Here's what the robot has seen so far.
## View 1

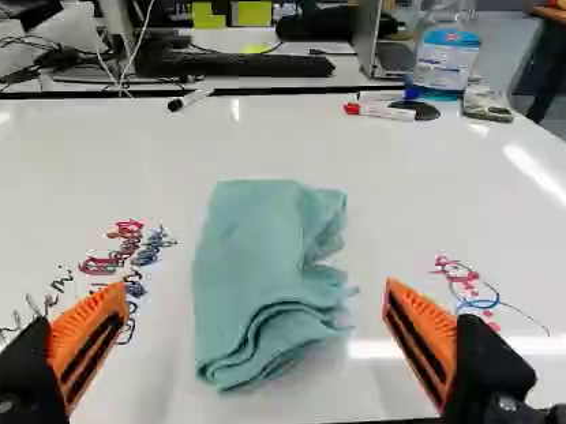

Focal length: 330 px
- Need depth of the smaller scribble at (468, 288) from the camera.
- 31.1 centimeters
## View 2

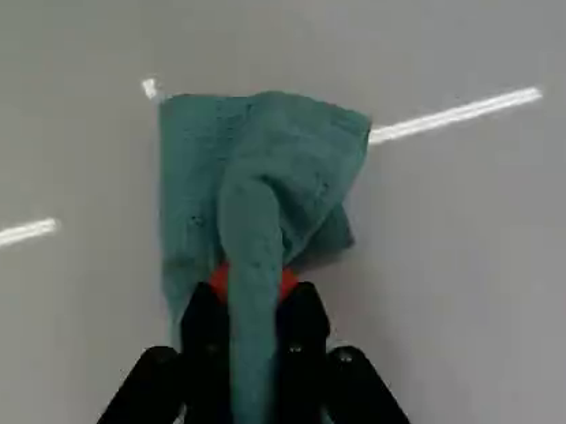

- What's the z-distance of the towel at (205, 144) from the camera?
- 17.3 centimeters
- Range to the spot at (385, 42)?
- 27.4 centimeters
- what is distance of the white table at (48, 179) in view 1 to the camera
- 40.4 centimeters
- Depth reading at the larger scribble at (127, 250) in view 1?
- 31.8 centimeters
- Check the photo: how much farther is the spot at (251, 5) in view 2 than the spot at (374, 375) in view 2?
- 15.9 centimeters
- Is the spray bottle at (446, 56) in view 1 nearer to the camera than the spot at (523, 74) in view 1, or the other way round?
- the spray bottle at (446, 56) in view 1
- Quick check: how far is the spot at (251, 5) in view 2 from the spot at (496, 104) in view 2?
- 21.0 centimeters
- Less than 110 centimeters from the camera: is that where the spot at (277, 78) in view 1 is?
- yes
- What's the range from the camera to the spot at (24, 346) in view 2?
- 18.6 centimeters
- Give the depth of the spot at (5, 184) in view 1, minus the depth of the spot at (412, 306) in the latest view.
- 17.7 centimeters
